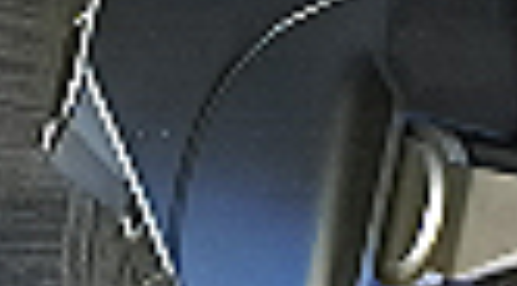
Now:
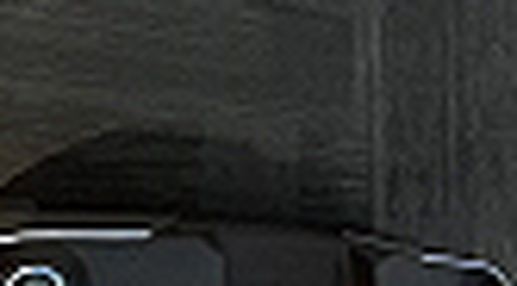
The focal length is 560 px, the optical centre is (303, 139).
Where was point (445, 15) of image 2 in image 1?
out of view
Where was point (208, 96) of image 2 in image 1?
out of view
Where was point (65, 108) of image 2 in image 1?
out of view
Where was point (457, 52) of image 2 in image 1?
out of view
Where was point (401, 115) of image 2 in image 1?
out of view
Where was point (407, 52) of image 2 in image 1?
out of view
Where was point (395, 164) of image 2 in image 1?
out of view
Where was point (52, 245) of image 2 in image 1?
out of view
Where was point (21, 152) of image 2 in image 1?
out of view
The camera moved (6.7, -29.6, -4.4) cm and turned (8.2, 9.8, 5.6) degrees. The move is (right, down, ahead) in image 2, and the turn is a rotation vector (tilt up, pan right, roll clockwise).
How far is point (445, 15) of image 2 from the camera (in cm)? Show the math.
Match in image 1: out of view, so can't triangulate
Depth by eye ≈ 116.7 cm
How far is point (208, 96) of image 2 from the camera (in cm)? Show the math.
Match in image 1: out of view, so can't triangulate
Depth by eye ≈ 88.5 cm
